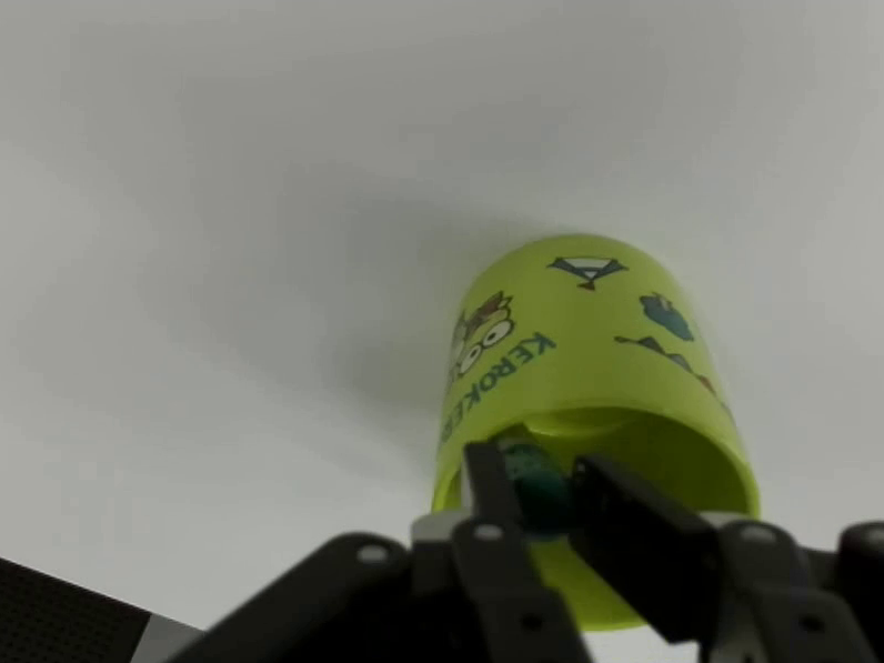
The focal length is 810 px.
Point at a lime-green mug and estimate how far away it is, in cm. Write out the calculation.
Position in the image: (579, 359)
Endpoints: (448, 371), (715, 376)
Span in pixels = sqrt((715 - 448)**2 + (376 - 371)**2) = 267 px
True span ~ 7.2 cm
Distance = focal length * true span / span in pixels = 810 * 7.2 / 267 = 21.8 cm
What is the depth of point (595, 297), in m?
0.225
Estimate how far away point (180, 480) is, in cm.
35.1
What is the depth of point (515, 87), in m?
0.240
